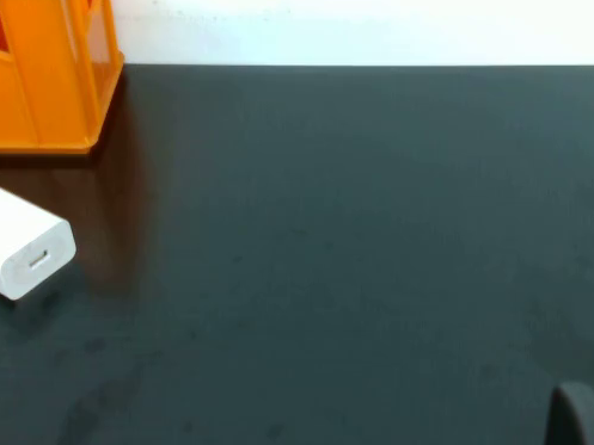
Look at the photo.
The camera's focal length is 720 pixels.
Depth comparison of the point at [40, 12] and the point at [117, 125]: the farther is the point at [117, 125].
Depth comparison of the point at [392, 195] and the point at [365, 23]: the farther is the point at [365, 23].
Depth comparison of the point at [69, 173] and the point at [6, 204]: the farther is the point at [69, 173].
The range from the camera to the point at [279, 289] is 39.2 cm.
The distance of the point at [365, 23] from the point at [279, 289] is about 26.8 cm.
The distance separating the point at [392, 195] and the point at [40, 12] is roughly 23.3 cm.
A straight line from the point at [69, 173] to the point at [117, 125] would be 6.0 cm long.
